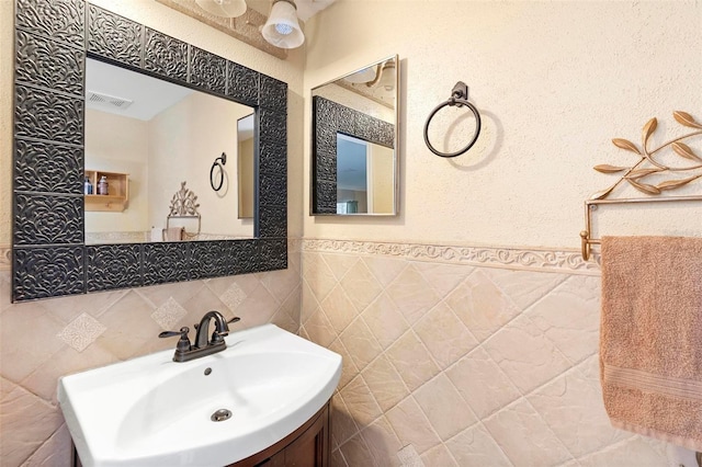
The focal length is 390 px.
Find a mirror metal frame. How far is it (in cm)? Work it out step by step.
Position in the image: (355, 128)
Edge pixels: (324, 215), (375, 61)
Size in pixels = √((375 - 324)² + (215 - 61)²) = 162 px
True size ≈ 50.0 cm
Distance from the camera = focal length × true size / size in pixels = 390 × 50.0 / 162 = 120.4 cm
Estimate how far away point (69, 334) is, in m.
0.837
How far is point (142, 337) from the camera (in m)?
0.933
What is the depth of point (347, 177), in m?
1.152
